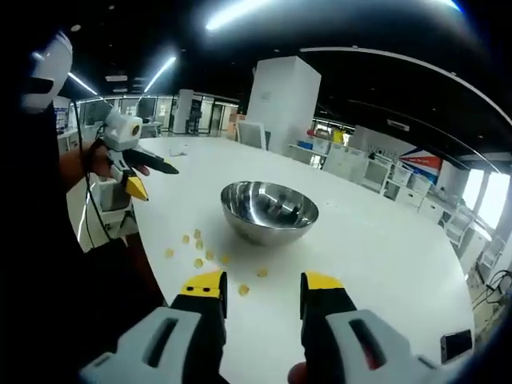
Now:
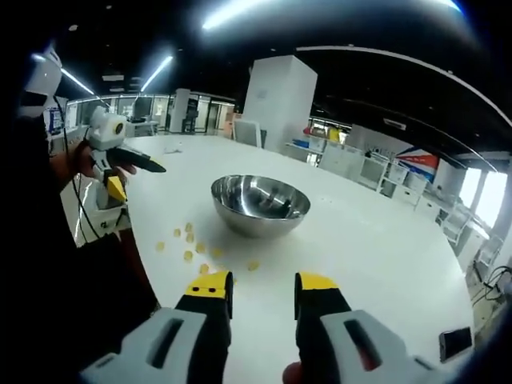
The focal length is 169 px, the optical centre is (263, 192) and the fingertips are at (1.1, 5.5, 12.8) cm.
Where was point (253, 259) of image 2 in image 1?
[262, 265]
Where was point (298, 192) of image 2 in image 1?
[306, 199]
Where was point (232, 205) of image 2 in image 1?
[241, 211]
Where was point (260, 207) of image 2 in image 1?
[269, 214]
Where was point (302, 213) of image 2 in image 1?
[310, 220]
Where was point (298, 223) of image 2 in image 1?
[306, 231]
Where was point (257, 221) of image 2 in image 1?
[266, 230]
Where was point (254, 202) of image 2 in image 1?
[263, 208]
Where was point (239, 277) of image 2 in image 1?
[249, 283]
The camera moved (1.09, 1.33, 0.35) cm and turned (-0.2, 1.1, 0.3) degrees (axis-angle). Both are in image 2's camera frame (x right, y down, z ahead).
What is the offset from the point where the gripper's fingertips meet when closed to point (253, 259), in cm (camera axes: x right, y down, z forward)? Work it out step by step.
Match in image 1: (262, 265)
Lens distortion: small
Corrected for the turn = (262, 265) rotated by (0.2, -1.1, -0.3) degrees = (259, 264)
Parallax in x = 259 - 253 = 6 px, too small to triangulate
Depth by eye ≈ 27.7 cm
Right of the camera ≈ -1.8 cm
Down from the camera ≈ 11.5 cm
From the fingertips = (right, down, depth) - fingertips = (-1.8, 11.5, 27.7) - (1.1, 5.5, 12.8) = (-2.9, 6.0, 14.9) cm
Between the fingers? no
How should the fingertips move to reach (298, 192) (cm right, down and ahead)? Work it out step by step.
Match in image 1: (306, 199)
Lens distortion: small
Corrected for the turn = (306, 199) rotated by (0.2, -1.1, -0.3) degrees = (303, 198)
Parallax in y = 198 - 192 = 6 px, too small to triangulate
Depth by eye ≈ 37.2 cm
Right of the camera = (x - centre x) × depth / focal length = (298 - 263) × 37.2 / 169 = 7.7 cm
Down from the camera = (y - centre y) × depth / focal length = (192 - 192) × 37.2 / 169 = 0.0 cm
From the fingertips = (right, down, depth) - fingertips = (7.7, 0.0, 37.2) - (1.1, 5.5, 12.8) = (6.6, -5.5, 24.4) cm
Between the fingers? no
